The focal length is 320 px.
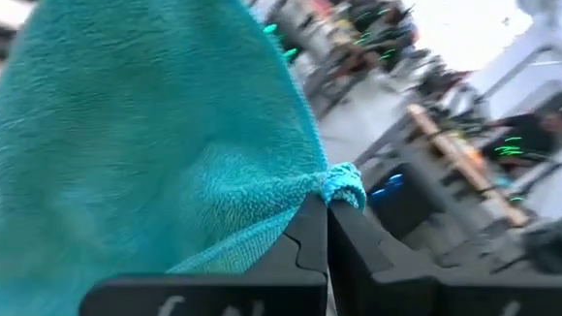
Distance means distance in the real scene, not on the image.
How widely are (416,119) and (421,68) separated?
141.7cm

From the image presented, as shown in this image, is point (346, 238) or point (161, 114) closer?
point (346, 238)

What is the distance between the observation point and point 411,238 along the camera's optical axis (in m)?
2.77

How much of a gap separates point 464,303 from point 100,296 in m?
0.04

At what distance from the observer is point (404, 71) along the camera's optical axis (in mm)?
3951

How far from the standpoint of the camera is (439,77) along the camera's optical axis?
378.5 centimetres

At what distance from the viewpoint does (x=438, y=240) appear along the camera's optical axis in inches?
115.64

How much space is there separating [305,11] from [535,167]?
9.228 feet

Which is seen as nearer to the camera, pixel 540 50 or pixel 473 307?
pixel 473 307

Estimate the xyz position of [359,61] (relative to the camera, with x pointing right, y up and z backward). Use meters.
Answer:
(0.897, 1.094, -3.542)

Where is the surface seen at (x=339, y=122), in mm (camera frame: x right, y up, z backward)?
(714, 431, -3815)

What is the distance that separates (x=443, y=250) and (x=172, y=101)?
326.9 centimetres

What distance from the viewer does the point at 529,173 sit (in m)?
3.00

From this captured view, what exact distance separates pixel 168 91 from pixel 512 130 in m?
3.91

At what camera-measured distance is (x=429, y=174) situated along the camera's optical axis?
2726 mm

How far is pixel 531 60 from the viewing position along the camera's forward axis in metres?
3.27

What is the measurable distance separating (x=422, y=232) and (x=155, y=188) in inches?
124.04

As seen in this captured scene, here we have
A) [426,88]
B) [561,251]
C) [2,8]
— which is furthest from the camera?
[426,88]

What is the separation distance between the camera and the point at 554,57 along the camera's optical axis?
317.4cm

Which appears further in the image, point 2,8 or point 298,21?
point 298,21

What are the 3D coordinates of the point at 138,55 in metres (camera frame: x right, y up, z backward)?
(-0.065, 0.046, -0.143)

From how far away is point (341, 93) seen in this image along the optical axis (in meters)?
3.81

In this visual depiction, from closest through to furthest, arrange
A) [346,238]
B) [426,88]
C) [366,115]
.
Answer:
1. [346,238]
2. [426,88]
3. [366,115]
